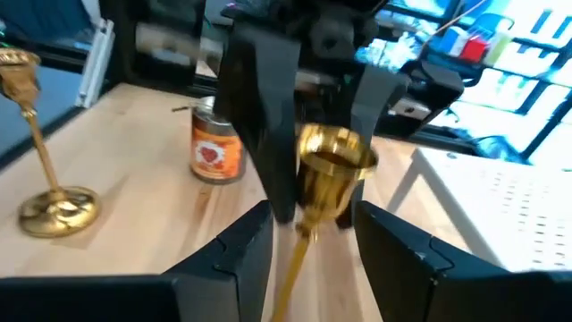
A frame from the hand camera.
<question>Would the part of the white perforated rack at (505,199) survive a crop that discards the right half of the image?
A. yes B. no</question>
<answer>B</answer>
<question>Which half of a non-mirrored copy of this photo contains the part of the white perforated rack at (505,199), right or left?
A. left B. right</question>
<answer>B</answer>
